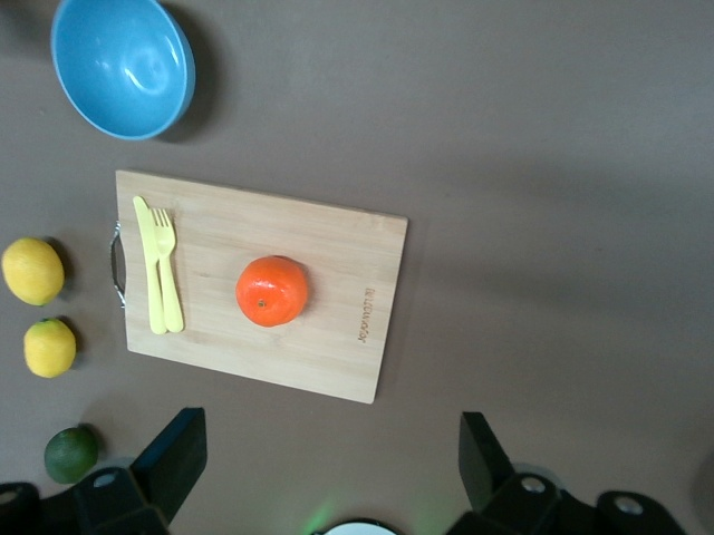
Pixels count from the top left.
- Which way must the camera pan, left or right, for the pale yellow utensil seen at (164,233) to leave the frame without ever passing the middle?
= right
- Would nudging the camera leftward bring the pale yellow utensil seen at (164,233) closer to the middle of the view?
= yes
